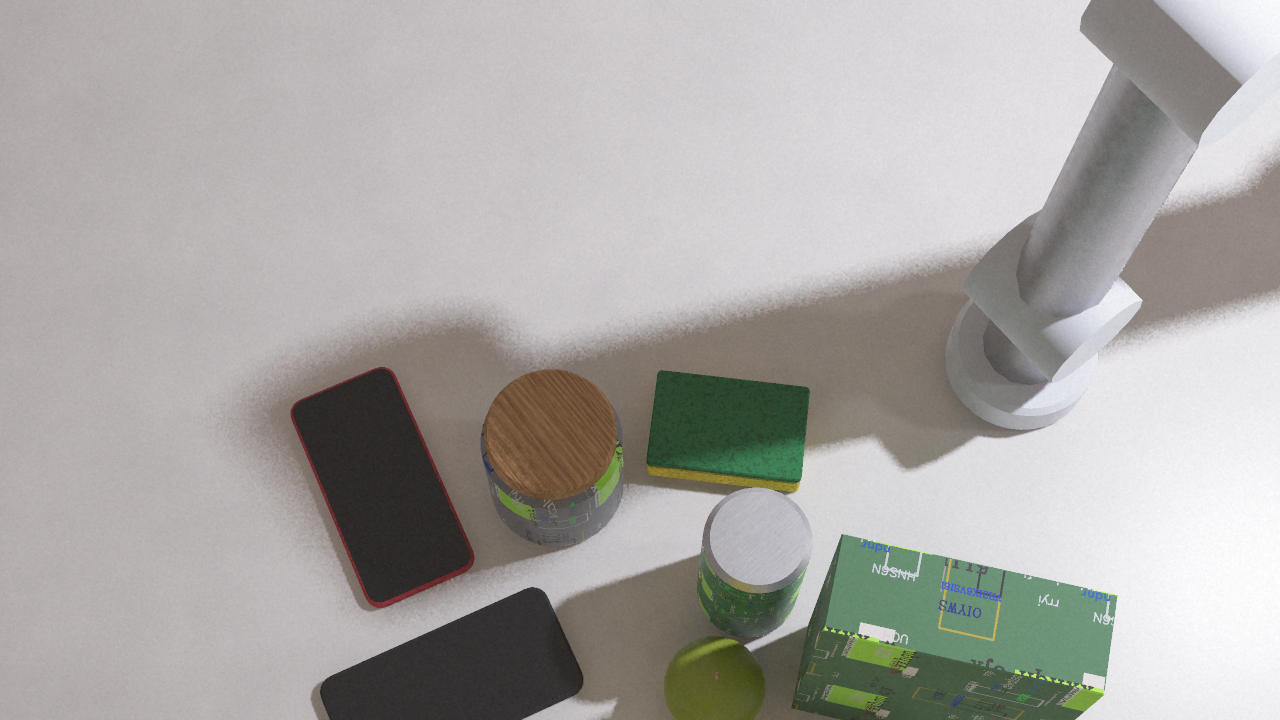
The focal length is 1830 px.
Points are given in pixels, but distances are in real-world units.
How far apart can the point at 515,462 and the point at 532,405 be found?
3.9cm

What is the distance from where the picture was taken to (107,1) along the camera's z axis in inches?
54.12

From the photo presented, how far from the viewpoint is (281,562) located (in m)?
1.213

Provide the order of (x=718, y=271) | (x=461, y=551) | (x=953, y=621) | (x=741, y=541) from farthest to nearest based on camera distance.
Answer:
(x=718, y=271)
(x=461, y=551)
(x=741, y=541)
(x=953, y=621)

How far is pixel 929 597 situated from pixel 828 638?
5.9 centimetres

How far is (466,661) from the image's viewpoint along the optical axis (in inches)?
46.45

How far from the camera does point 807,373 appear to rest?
49.76 inches

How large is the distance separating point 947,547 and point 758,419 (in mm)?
152

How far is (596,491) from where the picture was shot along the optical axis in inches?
44.74

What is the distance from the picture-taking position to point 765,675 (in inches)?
46.66

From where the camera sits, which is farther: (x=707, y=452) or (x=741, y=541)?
(x=707, y=452)

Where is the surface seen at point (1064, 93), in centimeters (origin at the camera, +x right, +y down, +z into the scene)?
(31.3, -19.7, 134.7)

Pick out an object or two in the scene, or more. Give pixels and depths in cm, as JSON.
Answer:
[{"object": "jar", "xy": [553, 457], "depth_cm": 112.4}, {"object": "phone", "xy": [465, 669], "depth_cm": 117.8}]

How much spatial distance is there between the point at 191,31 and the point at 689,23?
0.373 meters

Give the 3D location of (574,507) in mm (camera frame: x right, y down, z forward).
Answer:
(-41, 92, 1138)

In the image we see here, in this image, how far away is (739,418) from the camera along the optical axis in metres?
1.223

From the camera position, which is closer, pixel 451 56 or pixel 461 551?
pixel 461 551

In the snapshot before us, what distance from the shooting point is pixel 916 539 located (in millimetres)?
1220
